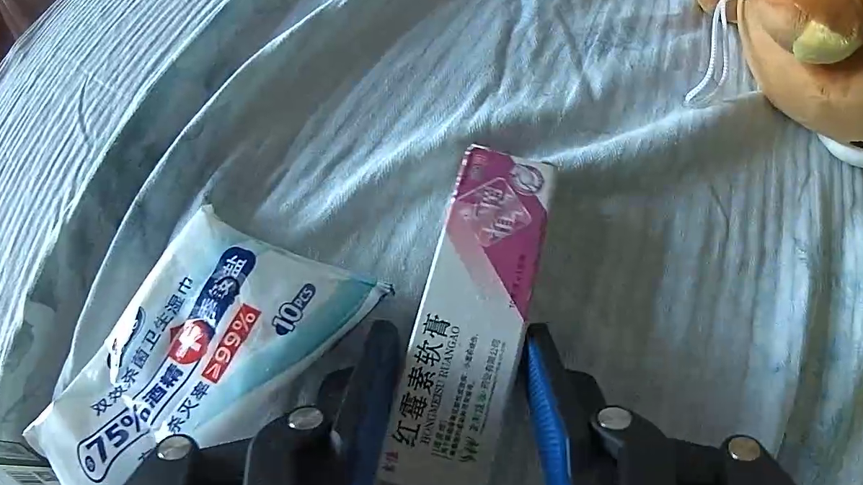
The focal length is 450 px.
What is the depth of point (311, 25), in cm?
16.9
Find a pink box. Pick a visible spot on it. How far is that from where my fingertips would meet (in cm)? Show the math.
Where the fingertips would meet: at (458, 344), depth ≈ 12.9 cm
Pink box: at (465, 344), depth ≈ 10.9 cm
Forward = object depth − fingertip depth = 10.9 − 12.9 = -2.0 cm
Right of the fingertips ≈ 0.1 cm
Down from the fingertips ≈ -0.6 cm
Distance = √(forward² + right² + down²) = √((-2.0)² + 0.1² + (-0.6)²) = 2.1 cm
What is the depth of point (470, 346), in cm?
10.9
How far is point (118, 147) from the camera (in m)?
0.145
